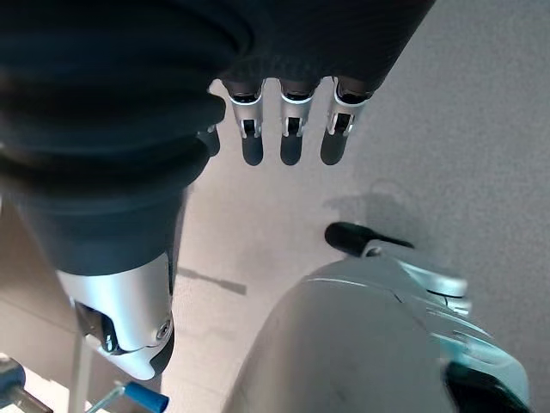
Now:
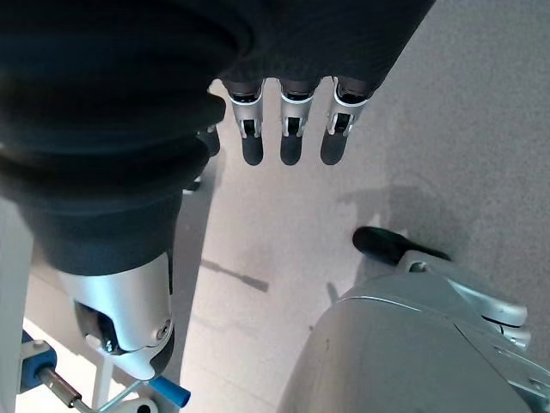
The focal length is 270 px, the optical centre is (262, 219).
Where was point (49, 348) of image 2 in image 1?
[17, 365]
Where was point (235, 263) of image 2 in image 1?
[213, 268]
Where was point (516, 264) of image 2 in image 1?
[472, 249]
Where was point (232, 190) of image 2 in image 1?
[206, 195]
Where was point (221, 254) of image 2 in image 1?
[198, 260]
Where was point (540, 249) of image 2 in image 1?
[494, 234]
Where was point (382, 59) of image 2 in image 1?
on the gripper
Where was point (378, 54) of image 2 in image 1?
on the gripper
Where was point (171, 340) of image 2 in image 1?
on the gripper
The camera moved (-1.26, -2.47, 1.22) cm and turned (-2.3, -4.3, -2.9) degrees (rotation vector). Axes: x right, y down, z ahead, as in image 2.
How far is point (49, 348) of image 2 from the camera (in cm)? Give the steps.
In image 1: (17, 365)
Lens distortion: small
Corrected for the turn = (17, 365) rotated by (2.3, 4.3, 2.9) degrees = (50, 332)
Parallax in y = 332 − 348 = -16 px
Pixels from centre = 332 − 219 = 113 px
Depth = (focal length × move down − pixels from centre × move ahead) / parallax = (270 × (-2.47) − 113 × 1.22) / (-16) = (-666.9 − 137.86) / (-16) = -804.76 / (-16) = 50.3 cm
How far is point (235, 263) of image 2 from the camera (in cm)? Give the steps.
In image 1: (213, 268)
Lens distortion: small
Corrected for the turn = (213, 268) rotated by (2.3, 4.3, 2.9) degrees = (232, 254)
Parallax in y = 254 − 263 = -9 px, too small to triangulate
Depth by eye ≈ 80.5 cm
